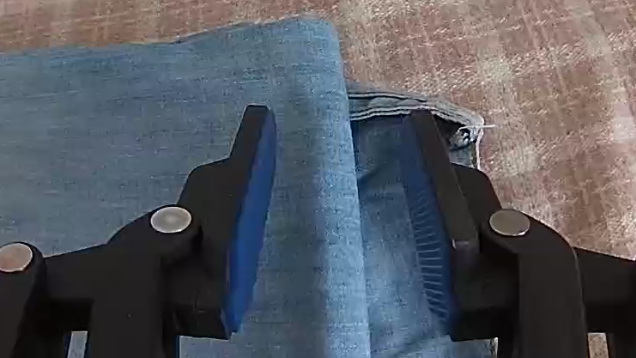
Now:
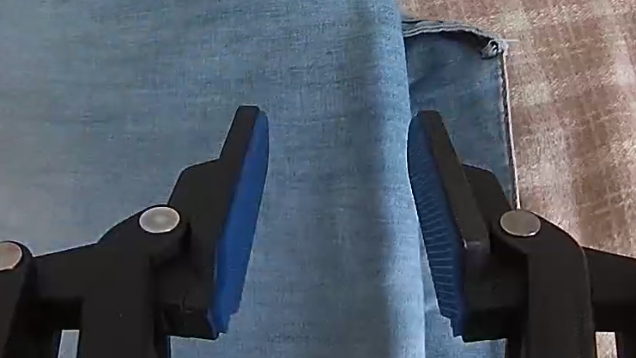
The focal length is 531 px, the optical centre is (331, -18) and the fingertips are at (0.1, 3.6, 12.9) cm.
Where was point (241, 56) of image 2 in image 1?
[157, 152]
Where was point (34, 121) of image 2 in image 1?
out of view
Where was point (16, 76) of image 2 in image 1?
out of view
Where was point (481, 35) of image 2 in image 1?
[450, 116]
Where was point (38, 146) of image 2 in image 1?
out of view
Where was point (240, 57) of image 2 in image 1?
[156, 155]
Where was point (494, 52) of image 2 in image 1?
[465, 142]
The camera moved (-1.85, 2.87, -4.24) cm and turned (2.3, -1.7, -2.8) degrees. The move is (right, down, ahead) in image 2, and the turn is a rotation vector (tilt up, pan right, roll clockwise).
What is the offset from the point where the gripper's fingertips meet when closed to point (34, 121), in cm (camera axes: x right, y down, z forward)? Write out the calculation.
Same point in image 1: out of view, so can't triangulate
Depth ≈ 18.5 cm
Right of the camera ≈ -12.0 cm
Down from the camera ≈ 5.6 cm
From the fingertips = (right, down, depth) − fingertips = (-12.0, 5.6, 18.5) − (0.1, 3.6, 12.9) = (-12.1, 2.0, 5.6) cm
Between the fingers? no
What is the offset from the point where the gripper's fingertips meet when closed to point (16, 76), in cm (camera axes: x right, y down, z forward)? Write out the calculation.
Same point in image 1: out of view, so can't triangulate
Depth ≈ 19.8 cm
Right of the camera ≈ -13.6 cm
Down from the camera ≈ 4.1 cm
From the fingertips = (right, down, depth) − fingertips = (-13.6, 4.1, 19.8) − (0.1, 3.6, 12.9) = (-13.7, 0.5, 6.9) cm
Between the fingers? no
